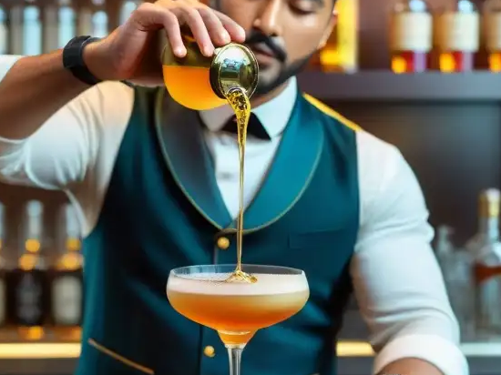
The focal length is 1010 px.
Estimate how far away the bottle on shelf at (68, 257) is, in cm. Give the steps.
Opposite edges: (66, 203), (66, 326)
Real span ≈ 32.6 cm
Span in the image = 326 - 203 = 123 px
Distance = focal length × real span / span in the image = 1010 × 32.6 / 123 = 267.7 cm
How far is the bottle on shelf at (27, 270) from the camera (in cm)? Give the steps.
Opposite edges: (30, 199), (30, 326)
Real span ≈ 34.2 cm
Span in the image = 326 - 199 = 127 px
Distance = focal length × real span / span in the image = 1010 × 34.2 / 127 = 272.0 cm
